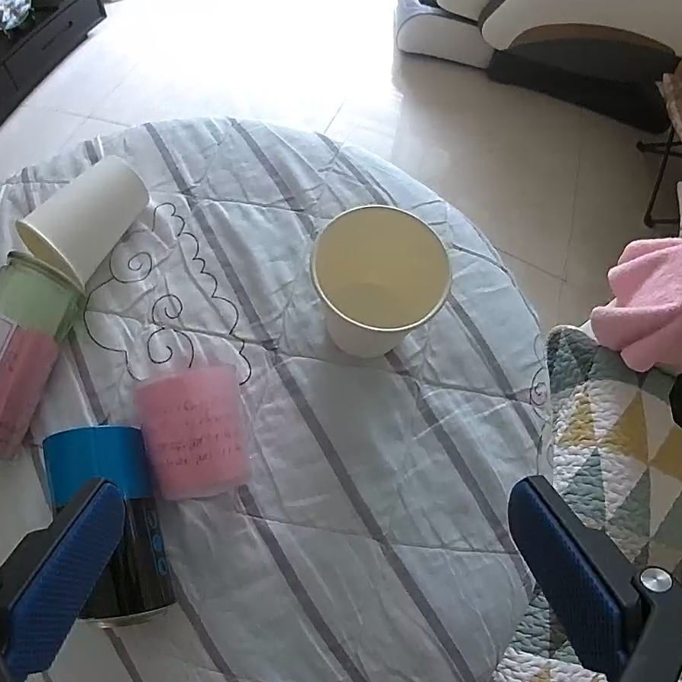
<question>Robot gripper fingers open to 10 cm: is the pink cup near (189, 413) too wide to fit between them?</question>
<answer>Nope.</answer>
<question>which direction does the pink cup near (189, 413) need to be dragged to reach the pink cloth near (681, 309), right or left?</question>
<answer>Right.</answer>
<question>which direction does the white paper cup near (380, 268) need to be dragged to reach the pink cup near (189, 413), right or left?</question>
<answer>Left.</answer>
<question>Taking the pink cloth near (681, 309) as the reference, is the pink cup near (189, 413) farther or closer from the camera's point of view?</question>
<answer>Closer.</answer>
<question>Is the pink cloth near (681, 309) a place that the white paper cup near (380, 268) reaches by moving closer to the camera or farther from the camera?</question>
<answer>Farther.</answer>
